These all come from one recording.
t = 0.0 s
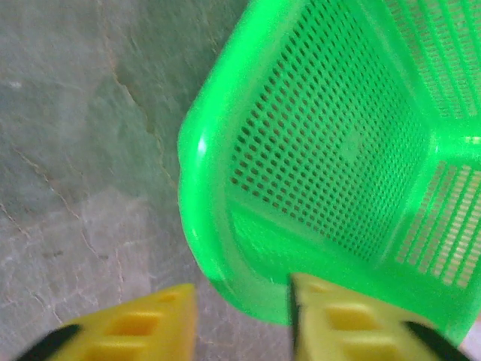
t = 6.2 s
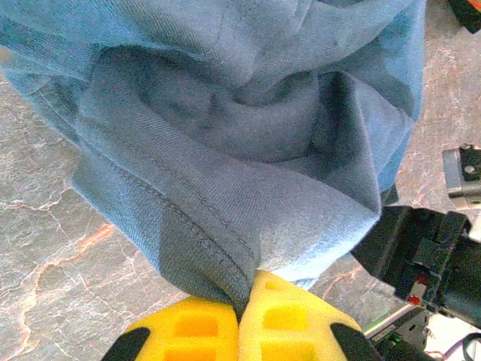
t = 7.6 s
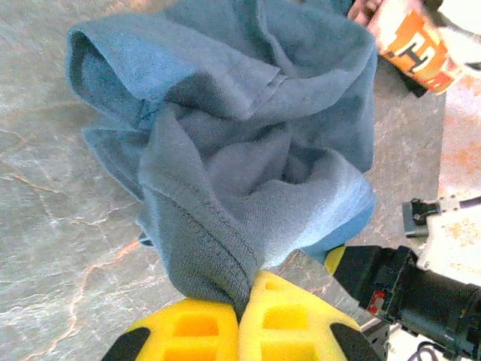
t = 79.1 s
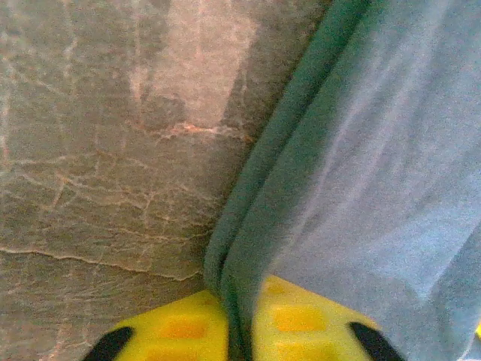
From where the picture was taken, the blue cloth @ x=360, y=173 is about 87 mm away.
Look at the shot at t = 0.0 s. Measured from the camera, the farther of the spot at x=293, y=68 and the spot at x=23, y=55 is the spot at x=293, y=68.
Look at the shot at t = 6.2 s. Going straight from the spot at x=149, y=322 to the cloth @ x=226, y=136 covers 94 mm.
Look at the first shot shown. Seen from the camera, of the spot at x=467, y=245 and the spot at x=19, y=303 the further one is the spot at x=467, y=245.
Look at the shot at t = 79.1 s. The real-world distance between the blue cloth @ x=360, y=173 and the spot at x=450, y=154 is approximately 45 mm.
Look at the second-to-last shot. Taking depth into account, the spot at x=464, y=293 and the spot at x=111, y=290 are 277 mm apart.
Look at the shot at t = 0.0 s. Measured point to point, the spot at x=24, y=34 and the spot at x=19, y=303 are 131 mm apart.
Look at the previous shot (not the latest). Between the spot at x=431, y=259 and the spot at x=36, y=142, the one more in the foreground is the spot at x=36, y=142.
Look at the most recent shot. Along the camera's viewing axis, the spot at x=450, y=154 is 105 mm out.
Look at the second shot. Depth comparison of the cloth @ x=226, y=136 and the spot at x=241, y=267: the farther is the cloth @ x=226, y=136.
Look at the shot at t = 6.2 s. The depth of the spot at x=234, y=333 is 61 mm.
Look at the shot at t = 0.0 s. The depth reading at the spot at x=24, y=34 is 130 mm.
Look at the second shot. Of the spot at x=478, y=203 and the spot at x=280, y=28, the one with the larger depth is the spot at x=478, y=203.
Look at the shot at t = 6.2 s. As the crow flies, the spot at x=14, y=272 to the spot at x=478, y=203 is 307 mm.
